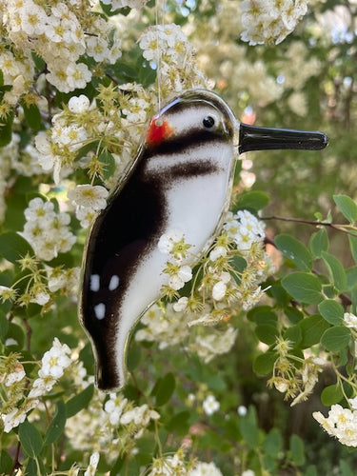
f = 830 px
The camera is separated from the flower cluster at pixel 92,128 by 29.4 centimetres.
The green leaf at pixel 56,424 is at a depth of 32.2 centimetres.
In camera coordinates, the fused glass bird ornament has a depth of 29.1 centimetres.
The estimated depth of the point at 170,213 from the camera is 29.1 centimetres.
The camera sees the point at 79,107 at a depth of 29.5 centimetres.
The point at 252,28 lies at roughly 32.3 centimetres from the camera.
